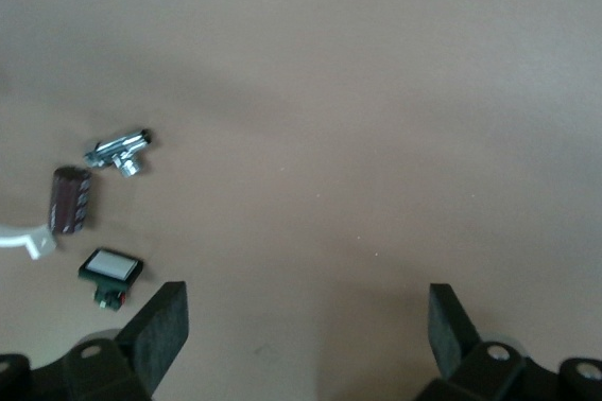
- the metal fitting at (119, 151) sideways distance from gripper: 0.183 m left.
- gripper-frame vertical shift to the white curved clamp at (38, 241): 0.048 m down.
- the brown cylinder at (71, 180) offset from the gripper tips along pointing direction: 0.212 m.
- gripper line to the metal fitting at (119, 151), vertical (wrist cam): 0.044 m up.
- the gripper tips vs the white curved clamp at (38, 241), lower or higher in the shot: Lower.
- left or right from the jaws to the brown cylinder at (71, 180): Left.
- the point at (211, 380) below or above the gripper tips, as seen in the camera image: Below.
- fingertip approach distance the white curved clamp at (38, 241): 0.234 m.
